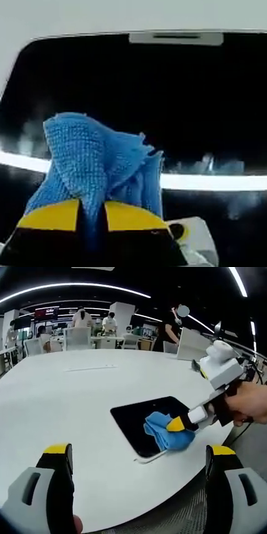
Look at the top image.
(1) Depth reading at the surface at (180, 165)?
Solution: about 14.1 cm
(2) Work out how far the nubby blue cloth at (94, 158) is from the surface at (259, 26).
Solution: about 15.6 cm
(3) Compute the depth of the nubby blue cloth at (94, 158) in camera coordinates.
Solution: about 11.4 cm
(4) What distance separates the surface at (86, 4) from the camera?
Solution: about 21.2 cm
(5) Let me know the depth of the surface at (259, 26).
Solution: about 17.0 cm
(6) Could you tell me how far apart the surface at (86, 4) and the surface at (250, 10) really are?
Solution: about 14.6 cm
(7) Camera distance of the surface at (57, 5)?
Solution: about 21.9 cm
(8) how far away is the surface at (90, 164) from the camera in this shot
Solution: about 11.2 cm
